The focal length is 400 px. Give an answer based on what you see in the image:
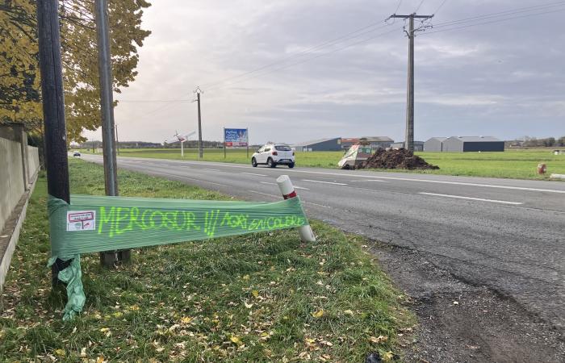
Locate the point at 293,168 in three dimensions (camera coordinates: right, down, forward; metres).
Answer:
(0.72, -0.88, 26.14)

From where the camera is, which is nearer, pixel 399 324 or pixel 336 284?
pixel 399 324

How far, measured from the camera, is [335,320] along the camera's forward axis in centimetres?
328

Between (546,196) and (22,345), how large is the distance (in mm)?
11045

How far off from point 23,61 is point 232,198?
224 inches

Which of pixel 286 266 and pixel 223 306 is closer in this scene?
pixel 223 306

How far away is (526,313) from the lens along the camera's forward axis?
3.44 m

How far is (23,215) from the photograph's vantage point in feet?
24.7

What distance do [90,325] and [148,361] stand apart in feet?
2.39

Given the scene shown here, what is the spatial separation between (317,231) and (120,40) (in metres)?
5.89

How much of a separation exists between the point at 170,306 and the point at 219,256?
134cm

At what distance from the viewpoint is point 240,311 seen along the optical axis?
3471 millimetres

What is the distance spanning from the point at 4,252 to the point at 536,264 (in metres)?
5.86

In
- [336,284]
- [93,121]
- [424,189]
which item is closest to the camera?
[336,284]

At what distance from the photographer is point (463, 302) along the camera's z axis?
3703 millimetres

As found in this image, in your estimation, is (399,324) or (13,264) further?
(13,264)

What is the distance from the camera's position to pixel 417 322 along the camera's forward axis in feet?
10.9

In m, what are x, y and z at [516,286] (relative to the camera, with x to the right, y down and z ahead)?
(2.35, 1.06, 3.99)

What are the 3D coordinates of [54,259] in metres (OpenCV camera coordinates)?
(-2.02, 0.69, 3.51)

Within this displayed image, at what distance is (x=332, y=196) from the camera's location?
36.6ft

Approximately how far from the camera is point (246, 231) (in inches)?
191

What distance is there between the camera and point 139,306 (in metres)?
3.55

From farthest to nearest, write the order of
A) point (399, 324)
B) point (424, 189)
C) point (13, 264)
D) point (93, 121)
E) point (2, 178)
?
point (424, 189) > point (93, 121) > point (2, 178) > point (13, 264) > point (399, 324)
